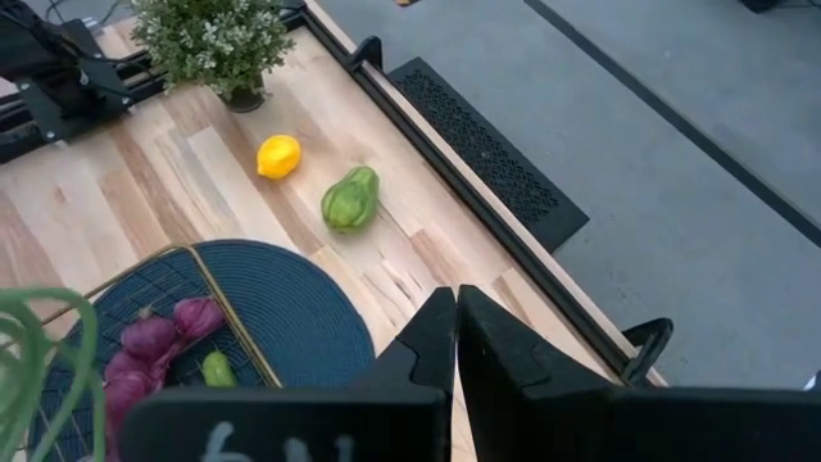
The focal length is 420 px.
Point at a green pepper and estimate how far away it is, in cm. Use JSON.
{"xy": [349, 199], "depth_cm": 53.5}
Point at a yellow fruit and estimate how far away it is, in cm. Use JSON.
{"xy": [279, 155], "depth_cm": 57.4}
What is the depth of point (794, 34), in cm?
205.7
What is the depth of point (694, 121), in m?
1.805
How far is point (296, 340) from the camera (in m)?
0.514
